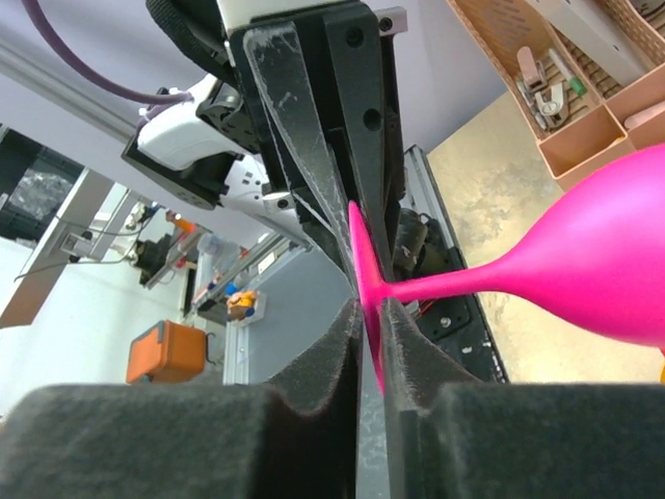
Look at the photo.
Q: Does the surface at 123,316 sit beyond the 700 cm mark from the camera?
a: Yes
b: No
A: b
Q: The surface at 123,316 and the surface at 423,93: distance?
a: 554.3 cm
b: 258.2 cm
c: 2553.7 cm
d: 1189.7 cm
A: b
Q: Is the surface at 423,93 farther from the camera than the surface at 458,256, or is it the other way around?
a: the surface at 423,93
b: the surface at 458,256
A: a
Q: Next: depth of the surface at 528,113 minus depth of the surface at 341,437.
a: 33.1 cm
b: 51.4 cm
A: b
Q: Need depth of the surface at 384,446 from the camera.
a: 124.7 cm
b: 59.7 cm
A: b
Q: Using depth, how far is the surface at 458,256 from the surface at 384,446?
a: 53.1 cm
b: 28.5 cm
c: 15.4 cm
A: b
